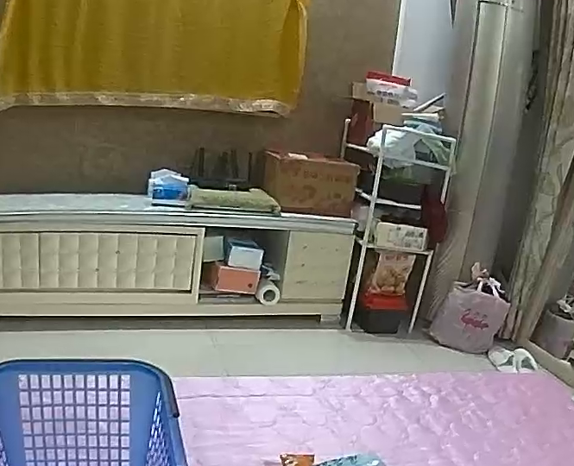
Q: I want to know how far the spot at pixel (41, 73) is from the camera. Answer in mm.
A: 1754 millimeters
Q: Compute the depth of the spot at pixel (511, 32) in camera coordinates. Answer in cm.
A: 197.7 centimeters
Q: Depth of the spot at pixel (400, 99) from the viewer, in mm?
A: 2182 millimeters
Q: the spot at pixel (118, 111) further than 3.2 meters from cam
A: No
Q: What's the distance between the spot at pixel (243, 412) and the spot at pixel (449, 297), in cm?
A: 161.5 centimeters
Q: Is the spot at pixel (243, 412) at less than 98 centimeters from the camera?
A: Yes
